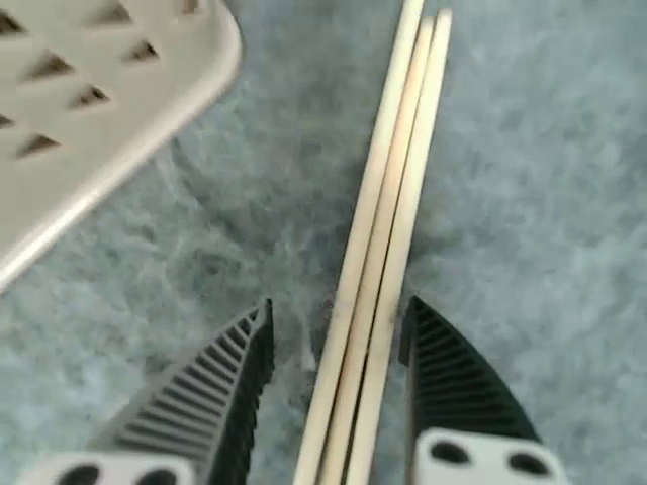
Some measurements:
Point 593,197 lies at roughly 136 millimeters from the camera.
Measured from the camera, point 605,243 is 136 millimeters away.
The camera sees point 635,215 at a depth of 135 millimeters.
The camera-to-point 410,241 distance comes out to 137 millimeters.
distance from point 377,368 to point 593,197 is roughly 81 millimeters
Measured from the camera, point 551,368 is 137 millimeters away.
